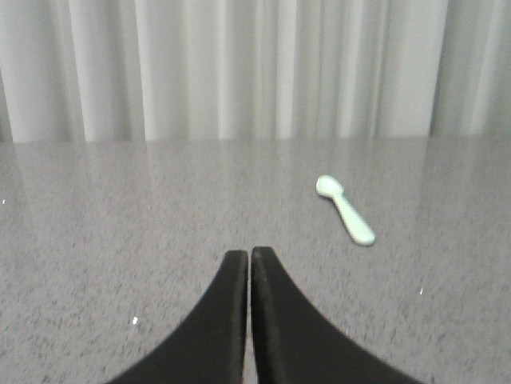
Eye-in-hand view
gripper pushed 20 centimeters where it points... still short of the spoon near (329, 187)? Return a boolean.
True
Check: the spoon near (329, 187) lies to the left of the end effector? Return a boolean.
False
